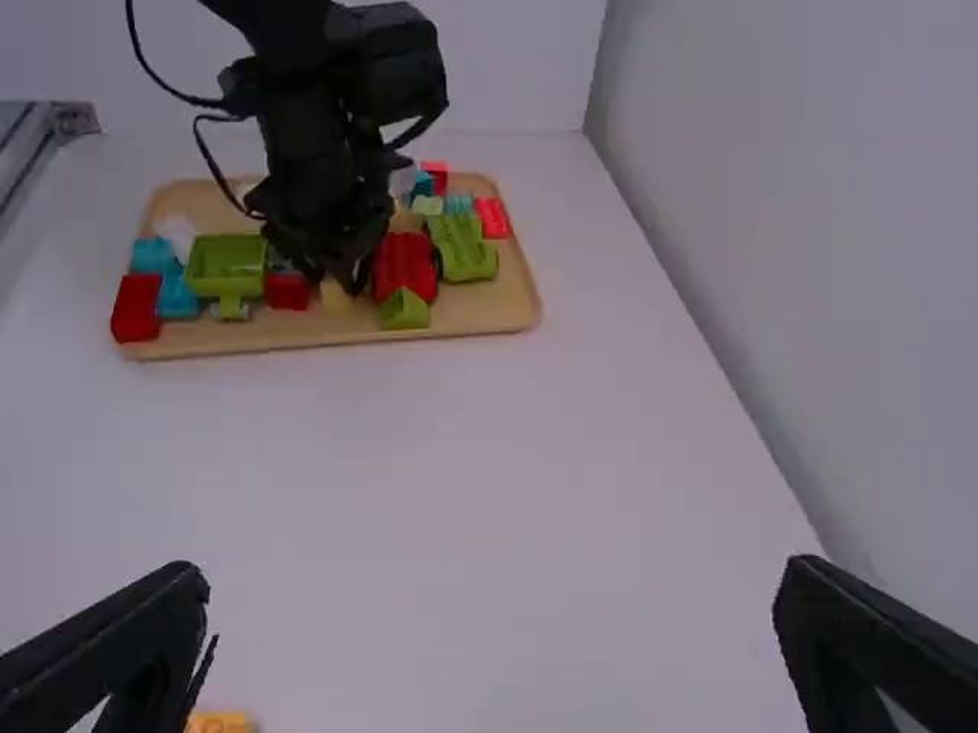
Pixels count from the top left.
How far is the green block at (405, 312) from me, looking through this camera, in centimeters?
53 cm

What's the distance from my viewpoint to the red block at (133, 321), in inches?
20 in

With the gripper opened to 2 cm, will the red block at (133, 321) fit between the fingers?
No

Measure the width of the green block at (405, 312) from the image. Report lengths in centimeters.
4 cm

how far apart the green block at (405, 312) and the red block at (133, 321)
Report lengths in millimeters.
226 mm

